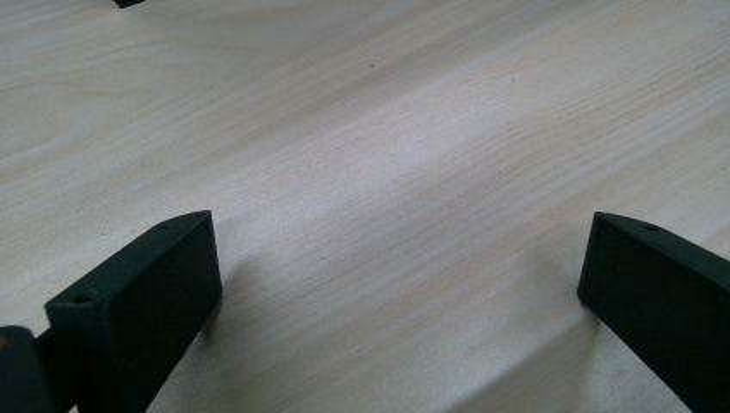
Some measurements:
Of pixel (x=248, y=331) and pixel (x=481, y=147), the shallower in depth is pixel (x=248, y=331).
Straight-line distance, pixel (x=45, y=191) to pixel (x=567, y=49): 10.1 inches.
Measured from the camera, pixel (x=579, y=143) is 6.6 inches away.
